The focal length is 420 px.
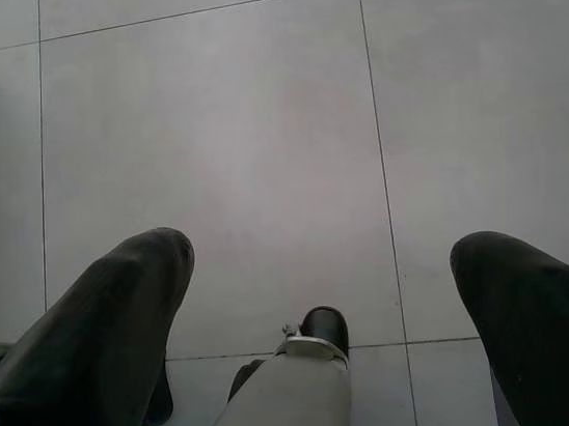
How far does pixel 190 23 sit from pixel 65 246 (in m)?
0.428

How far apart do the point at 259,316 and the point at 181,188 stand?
0.238 meters

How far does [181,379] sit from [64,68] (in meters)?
0.558

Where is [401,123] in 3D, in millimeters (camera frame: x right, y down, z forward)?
(176, -135, 630)

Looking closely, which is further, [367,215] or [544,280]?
[367,215]

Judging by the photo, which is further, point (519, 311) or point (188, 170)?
point (188, 170)

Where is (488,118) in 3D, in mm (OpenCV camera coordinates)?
(300, -139, 610)

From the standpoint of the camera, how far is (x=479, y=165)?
0.607 metres

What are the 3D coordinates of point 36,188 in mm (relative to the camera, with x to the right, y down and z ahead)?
(-425, -43, 725)

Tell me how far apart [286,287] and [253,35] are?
0.405m

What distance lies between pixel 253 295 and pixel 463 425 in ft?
1.138

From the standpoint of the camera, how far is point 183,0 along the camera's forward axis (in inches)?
27.40

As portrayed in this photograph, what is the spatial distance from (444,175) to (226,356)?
1.400 feet

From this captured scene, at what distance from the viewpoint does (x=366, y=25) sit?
0.649 metres

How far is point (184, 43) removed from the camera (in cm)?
69.2

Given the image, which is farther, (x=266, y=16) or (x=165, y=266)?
(x=266, y=16)

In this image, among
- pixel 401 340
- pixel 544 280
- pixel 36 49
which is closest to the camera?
pixel 544 280

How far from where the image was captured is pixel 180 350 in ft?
2.174

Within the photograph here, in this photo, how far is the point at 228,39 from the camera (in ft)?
2.233

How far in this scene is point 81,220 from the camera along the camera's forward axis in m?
0.707

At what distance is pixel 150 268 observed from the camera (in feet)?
0.261

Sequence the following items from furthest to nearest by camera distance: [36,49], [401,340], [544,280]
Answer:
1. [36,49]
2. [401,340]
3. [544,280]

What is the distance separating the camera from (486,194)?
60.3 centimetres
